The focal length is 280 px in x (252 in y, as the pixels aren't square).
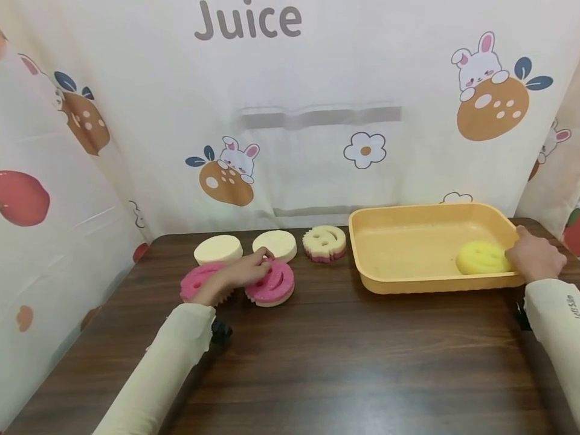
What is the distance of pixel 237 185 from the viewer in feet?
2.141

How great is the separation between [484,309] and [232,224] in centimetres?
60.6

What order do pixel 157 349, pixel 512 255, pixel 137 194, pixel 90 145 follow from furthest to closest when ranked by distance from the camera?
pixel 137 194, pixel 90 145, pixel 512 255, pixel 157 349

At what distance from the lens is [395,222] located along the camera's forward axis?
670mm

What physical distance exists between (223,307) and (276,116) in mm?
428

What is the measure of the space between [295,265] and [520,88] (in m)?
0.590

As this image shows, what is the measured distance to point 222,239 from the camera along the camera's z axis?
0.685 m

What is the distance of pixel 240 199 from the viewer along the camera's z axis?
683 mm

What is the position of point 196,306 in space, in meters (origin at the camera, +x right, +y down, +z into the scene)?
(-0.135, 0.145, 0.432)

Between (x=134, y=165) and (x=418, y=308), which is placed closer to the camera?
(x=418, y=308)

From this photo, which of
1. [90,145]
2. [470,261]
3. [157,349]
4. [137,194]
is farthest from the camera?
[137,194]

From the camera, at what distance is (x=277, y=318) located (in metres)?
0.529

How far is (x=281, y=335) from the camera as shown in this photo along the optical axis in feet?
1.626

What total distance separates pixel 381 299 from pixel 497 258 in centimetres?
25.1

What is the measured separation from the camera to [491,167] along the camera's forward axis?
56.8 cm

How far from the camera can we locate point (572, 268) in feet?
1.678

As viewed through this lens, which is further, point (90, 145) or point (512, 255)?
point (90, 145)

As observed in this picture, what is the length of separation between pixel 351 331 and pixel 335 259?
0.613 feet

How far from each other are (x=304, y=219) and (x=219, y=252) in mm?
219

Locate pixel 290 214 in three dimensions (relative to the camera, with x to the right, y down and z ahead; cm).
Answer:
(0.4, -0.7, 71.0)

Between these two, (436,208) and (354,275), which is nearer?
(354,275)

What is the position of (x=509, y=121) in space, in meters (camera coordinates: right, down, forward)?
(0.433, -0.211, 0.503)

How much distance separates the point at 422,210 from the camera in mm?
659
